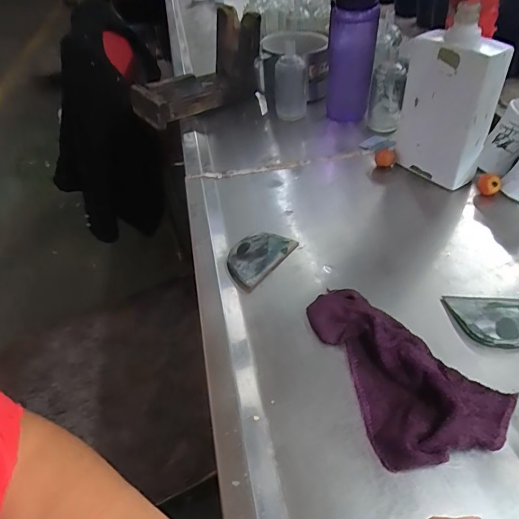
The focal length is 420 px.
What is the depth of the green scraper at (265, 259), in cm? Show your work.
Endpoints: (240, 287), (290, 238)
Actual span ~ 8.1 cm
Apparent span = sqrt((290 - 240)**2 + (287 - 238)**2) = 70 px
Depth = focal length * actual span / apparent span = 420 * 8.1 / 70 = 48.6 cm
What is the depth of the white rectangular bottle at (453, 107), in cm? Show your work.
Endpoints: (475, 3), (422, 177)
Actual span ~ 23.4 cm
Apparent span = sqrt((475 - 422)**2 + (177 - 3)**2) = 182 px
Depth = focal length * actual span / apparent span = 420 * 23.4 / 182 = 54.0 cm
